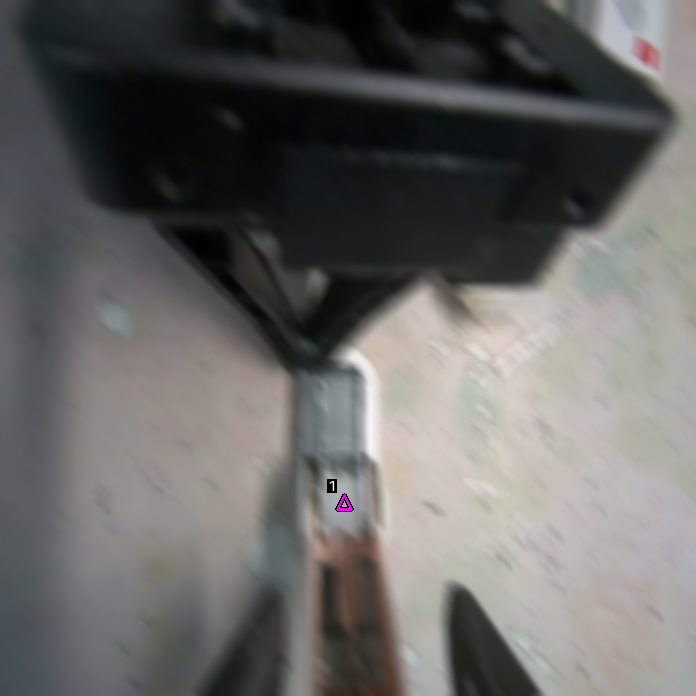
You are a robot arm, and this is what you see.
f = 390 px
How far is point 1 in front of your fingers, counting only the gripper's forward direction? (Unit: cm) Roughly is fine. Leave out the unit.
4
